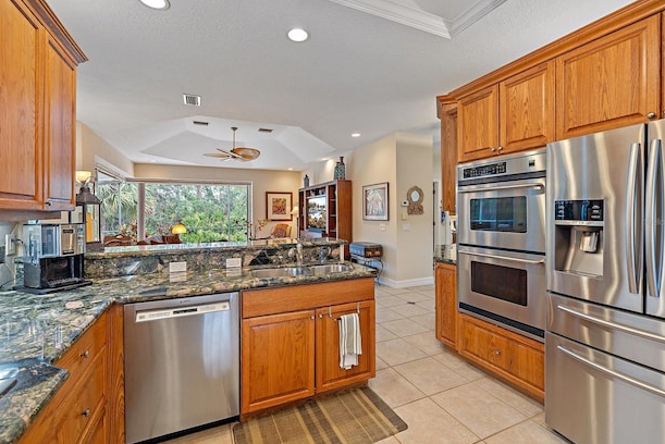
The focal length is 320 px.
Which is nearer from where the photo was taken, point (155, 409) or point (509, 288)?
point (155, 409)

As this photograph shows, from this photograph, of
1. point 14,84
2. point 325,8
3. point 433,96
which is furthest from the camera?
point 433,96

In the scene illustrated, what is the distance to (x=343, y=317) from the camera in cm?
228

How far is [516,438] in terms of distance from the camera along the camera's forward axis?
1.93 metres

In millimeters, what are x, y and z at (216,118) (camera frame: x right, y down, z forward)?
(-1830, -1638, 5075)

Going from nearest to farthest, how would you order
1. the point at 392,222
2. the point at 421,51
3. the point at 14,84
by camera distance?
the point at 14,84, the point at 421,51, the point at 392,222

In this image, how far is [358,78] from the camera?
3.30 m

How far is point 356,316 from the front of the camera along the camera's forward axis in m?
2.32

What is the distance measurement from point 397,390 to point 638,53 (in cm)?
256

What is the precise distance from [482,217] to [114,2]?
9.81ft

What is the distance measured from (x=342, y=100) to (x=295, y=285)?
2.67 meters

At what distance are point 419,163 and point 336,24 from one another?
3.65m

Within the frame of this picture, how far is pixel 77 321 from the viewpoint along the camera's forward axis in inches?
55.8

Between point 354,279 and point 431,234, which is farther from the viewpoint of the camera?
point 431,234

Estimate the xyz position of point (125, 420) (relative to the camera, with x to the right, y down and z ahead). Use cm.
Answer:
(-115, 111, 180)

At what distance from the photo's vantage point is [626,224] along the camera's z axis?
1.59 m

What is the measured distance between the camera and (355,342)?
2.29m

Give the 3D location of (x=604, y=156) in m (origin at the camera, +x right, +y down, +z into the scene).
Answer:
(1.46, -0.35, 1.69)

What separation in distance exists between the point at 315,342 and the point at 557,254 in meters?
1.66

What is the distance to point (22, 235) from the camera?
6.96 feet

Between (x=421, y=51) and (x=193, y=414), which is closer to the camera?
(x=193, y=414)

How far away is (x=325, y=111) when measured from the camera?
14.5 ft

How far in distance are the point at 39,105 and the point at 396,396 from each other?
2779mm
